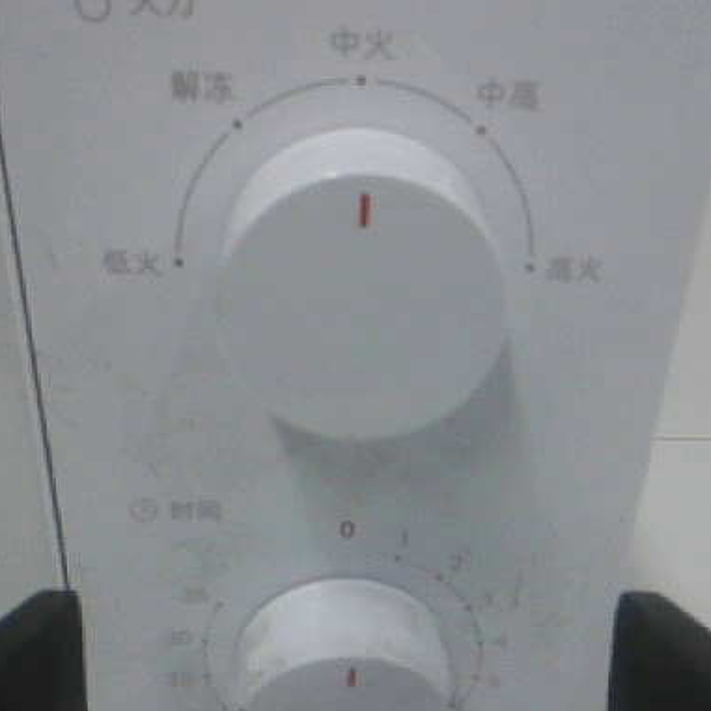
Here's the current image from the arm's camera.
<question>Estimate the straight-line distance from the gripper tips to the larger power knob at (361,301). I need it in cm. Round it.</question>
<answer>5 centimeters</answer>
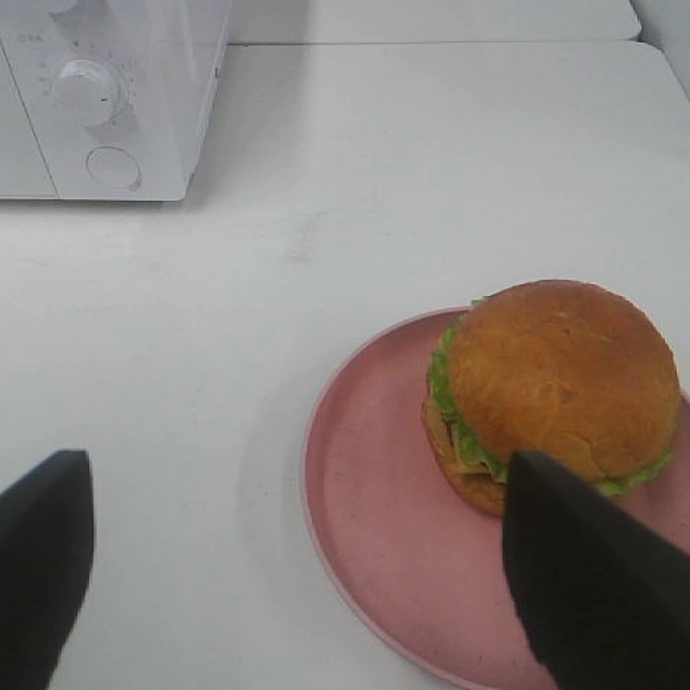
<question>Estimate the straight-line distance from the gripper tips to the pink round plate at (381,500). I need it in cm. Round it.</question>
<answer>26 centimeters</answer>
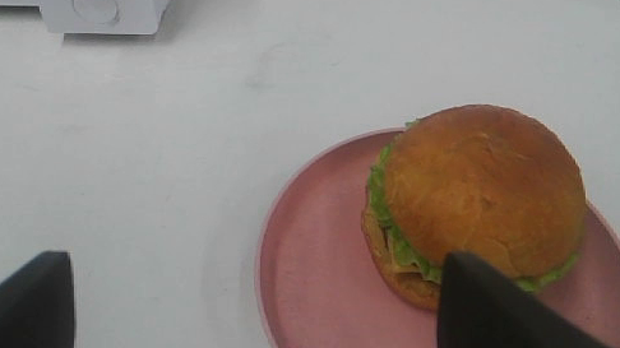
<question>Estimate the straight-line distance from the gripper tips to the burger. I need it in cm. Round it.</question>
<answer>21 centimeters</answer>
